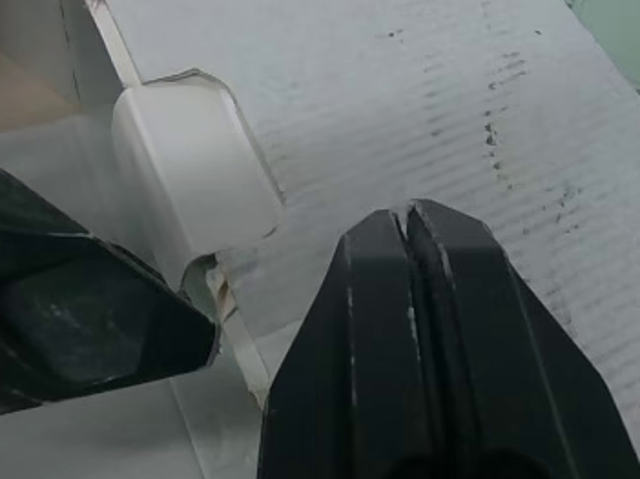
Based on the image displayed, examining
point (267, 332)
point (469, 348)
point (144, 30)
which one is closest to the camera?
point (469, 348)

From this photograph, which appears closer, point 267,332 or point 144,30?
point 267,332

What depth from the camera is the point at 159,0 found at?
111 mm

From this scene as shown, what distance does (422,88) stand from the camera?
4.39 inches

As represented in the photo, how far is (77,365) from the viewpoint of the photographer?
101mm

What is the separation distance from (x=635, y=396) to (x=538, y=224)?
26 mm

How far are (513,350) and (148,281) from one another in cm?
5.7

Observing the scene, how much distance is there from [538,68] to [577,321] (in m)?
0.045

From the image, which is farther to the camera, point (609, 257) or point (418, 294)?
point (609, 257)

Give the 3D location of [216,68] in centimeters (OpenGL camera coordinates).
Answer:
(-1.5, 2.6, -10.7)

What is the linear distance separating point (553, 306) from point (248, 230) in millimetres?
42

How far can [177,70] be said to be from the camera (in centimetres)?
10.5

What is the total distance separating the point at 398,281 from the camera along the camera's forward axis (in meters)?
0.079

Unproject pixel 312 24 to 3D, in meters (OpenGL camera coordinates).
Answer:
(-0.001, 0.035, -0.114)

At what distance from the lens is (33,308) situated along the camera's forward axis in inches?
3.77

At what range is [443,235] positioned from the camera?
86 mm

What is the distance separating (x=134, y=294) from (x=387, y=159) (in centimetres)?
4.1

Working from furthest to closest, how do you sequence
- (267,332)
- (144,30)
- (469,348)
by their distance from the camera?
(144,30) → (267,332) → (469,348)

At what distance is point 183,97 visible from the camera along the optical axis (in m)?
0.103

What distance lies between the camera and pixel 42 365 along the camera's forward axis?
97 millimetres

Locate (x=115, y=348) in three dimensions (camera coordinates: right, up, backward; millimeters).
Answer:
(-28, -15, -104)

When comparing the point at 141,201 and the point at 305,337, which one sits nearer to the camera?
the point at 305,337

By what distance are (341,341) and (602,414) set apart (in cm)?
2.5
